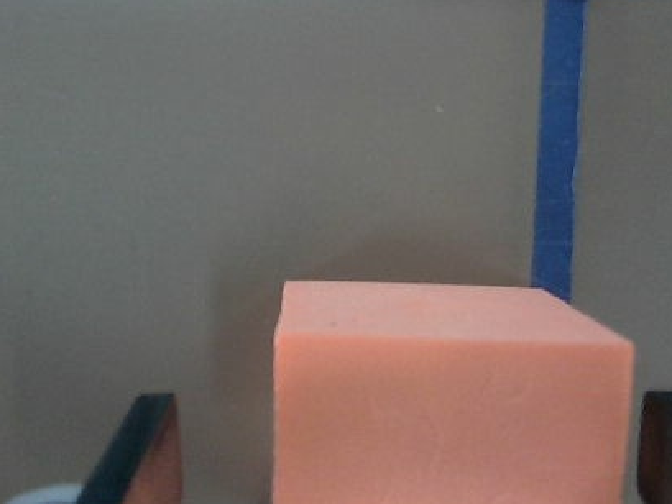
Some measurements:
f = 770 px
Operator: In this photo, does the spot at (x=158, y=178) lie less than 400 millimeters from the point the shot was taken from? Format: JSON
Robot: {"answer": true}
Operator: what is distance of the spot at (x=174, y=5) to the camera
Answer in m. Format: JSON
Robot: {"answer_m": 0.180}
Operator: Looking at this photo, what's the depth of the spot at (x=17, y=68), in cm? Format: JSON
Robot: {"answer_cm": 18.2}
